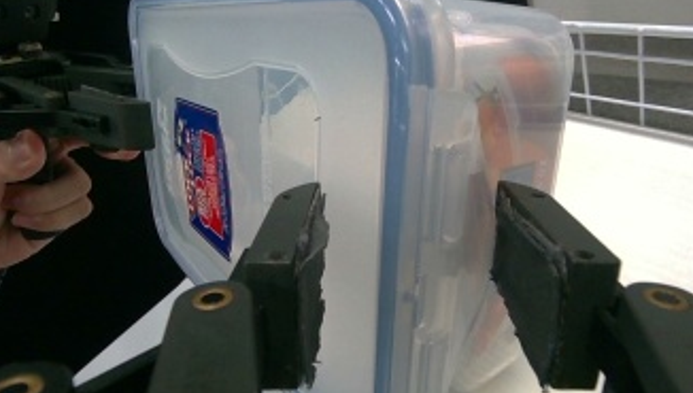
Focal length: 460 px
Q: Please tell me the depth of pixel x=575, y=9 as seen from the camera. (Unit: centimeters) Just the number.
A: 166.7
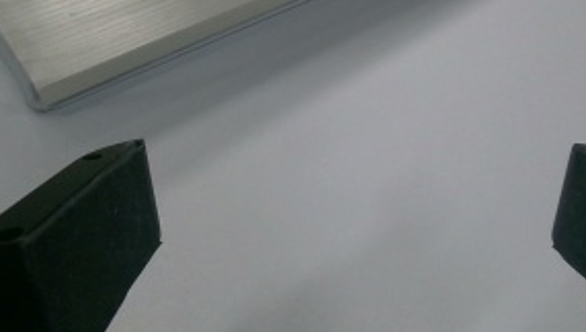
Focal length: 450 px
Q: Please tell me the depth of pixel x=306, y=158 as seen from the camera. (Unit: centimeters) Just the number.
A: 18.7
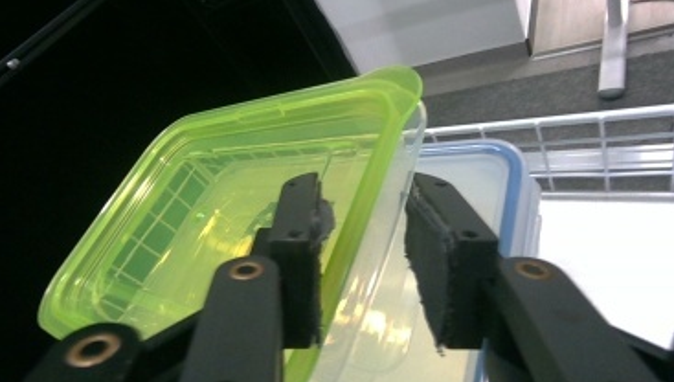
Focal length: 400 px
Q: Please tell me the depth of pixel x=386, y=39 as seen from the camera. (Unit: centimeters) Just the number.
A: 179.1
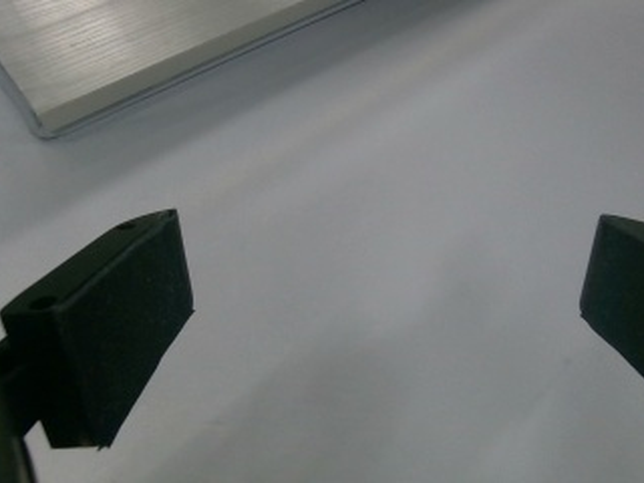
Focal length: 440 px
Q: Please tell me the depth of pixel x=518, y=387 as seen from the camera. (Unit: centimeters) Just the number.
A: 13.1
